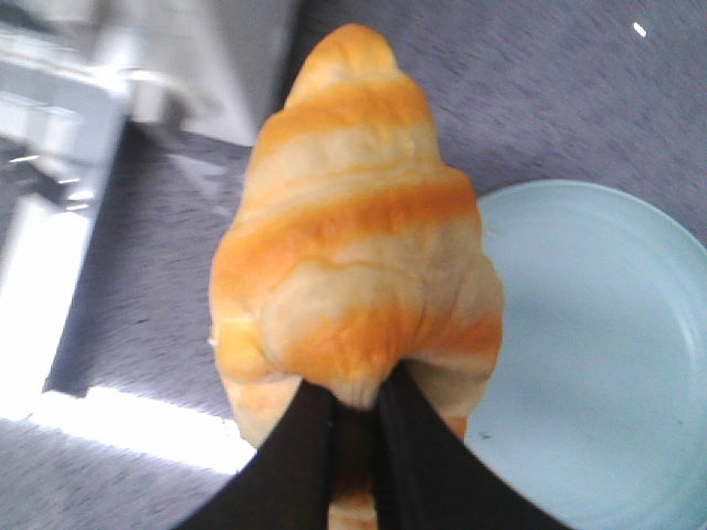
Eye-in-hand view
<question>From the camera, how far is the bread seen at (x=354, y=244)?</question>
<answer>101 millimetres</answer>
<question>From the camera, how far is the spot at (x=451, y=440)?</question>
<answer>82 millimetres</answer>
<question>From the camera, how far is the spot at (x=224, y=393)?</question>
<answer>289 millimetres</answer>
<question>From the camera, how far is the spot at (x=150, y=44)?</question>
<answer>182 millimetres</answer>
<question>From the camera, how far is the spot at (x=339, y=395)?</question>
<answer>95 millimetres</answer>
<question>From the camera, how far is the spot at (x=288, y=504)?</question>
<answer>66 millimetres</answer>
